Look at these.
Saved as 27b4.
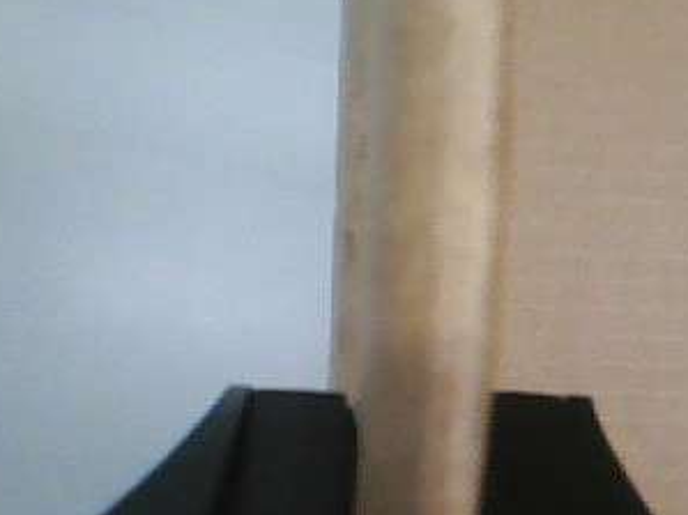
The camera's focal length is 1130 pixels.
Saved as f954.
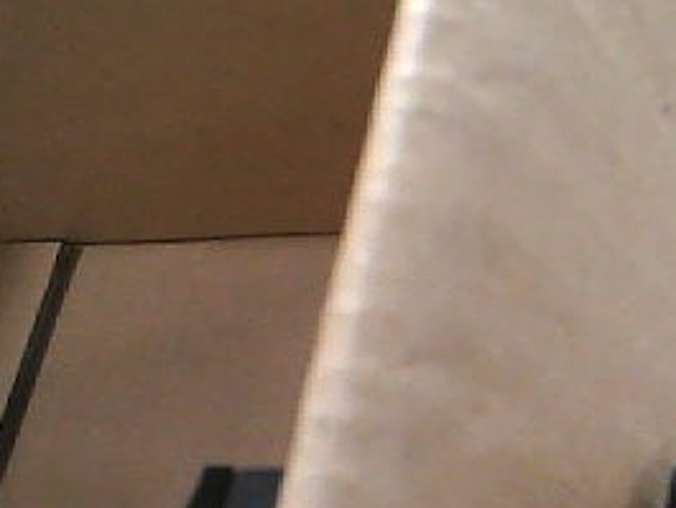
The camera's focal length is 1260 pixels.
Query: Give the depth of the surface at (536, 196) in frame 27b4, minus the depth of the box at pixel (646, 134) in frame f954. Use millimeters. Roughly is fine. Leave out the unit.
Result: 194
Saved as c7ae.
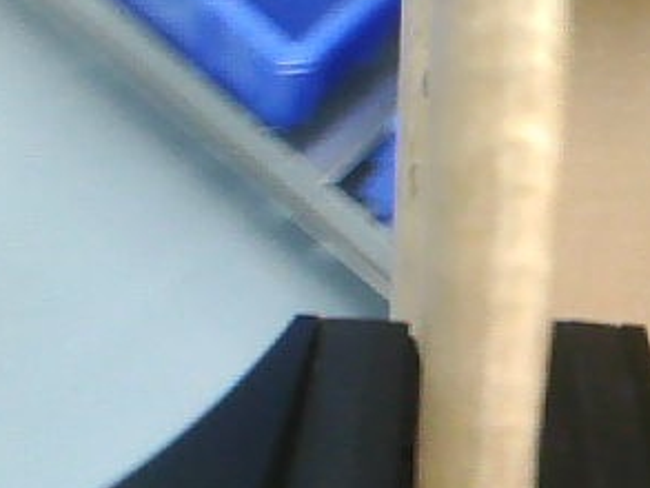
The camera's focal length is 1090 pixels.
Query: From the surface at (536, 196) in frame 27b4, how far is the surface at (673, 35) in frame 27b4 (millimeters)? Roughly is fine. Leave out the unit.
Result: 59
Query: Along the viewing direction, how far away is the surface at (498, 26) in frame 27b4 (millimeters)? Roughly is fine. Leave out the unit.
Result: 88
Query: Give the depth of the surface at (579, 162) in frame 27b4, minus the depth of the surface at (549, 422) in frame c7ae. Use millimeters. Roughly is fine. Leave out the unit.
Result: 217
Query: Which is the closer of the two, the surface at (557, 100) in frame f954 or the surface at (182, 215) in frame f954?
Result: surface at (557, 100) in frame f954
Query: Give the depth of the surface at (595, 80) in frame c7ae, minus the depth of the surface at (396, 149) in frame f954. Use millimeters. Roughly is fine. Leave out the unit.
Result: 226
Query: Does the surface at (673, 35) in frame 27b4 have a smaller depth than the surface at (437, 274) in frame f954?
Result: Nope.
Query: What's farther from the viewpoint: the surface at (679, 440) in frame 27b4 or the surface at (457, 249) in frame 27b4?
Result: surface at (679, 440) in frame 27b4
